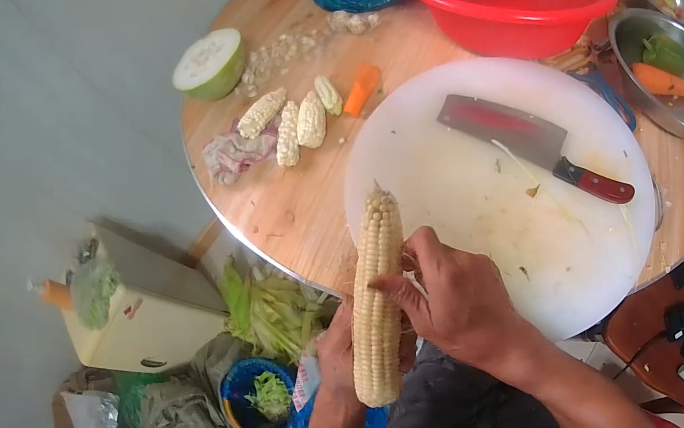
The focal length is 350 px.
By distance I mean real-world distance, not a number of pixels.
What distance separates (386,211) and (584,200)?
0.840ft

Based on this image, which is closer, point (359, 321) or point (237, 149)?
point (359, 321)

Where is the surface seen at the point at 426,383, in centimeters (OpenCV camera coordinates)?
(11.3, 23.9, 43.2)

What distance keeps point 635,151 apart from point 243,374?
1.04 meters

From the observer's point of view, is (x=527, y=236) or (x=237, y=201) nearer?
(x=527, y=236)

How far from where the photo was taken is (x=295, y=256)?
47.4cm

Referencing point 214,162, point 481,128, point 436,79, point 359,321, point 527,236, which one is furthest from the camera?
point 214,162

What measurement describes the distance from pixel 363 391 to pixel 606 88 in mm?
564

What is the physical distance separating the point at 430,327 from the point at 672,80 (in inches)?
23.33

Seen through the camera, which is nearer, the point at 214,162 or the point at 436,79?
the point at 436,79

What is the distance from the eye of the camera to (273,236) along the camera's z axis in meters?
0.50

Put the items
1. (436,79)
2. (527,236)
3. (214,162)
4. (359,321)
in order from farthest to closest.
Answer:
1. (214,162)
2. (436,79)
3. (527,236)
4. (359,321)

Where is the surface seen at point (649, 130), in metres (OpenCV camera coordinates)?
(0.484, -0.136, 0.376)

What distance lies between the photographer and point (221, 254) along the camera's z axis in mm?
1158

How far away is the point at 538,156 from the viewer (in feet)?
1.26

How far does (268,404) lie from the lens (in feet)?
3.02

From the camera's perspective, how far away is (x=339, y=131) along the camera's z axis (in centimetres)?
52.5

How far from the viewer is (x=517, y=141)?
1.321 feet

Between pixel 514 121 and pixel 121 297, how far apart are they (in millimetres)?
927

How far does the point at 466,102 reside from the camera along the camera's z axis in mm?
451

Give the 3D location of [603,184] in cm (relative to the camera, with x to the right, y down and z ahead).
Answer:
(31.5, -3.7, 33.1)

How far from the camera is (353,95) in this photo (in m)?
0.53

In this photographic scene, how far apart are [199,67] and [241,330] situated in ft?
2.56
